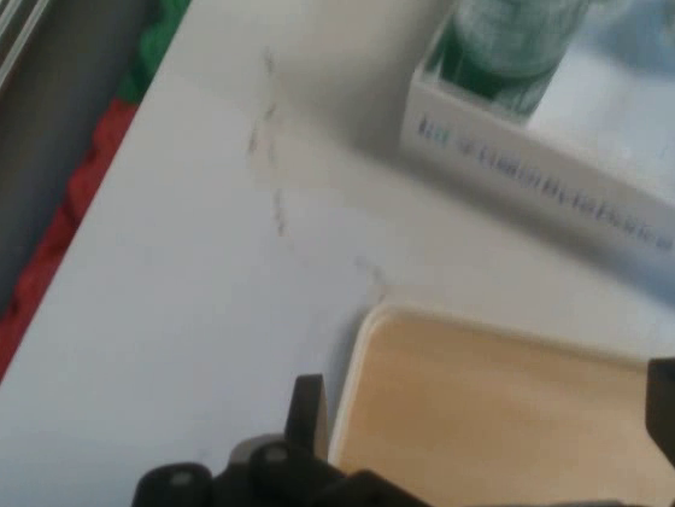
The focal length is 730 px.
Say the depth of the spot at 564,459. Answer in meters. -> about 0.390 m
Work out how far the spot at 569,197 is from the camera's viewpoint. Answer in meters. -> about 0.398 m
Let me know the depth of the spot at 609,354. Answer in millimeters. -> about 409 mm
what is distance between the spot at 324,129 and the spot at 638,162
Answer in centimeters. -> about 19.2 cm
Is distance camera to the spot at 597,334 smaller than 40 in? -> yes
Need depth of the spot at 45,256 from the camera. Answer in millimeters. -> about 660 mm
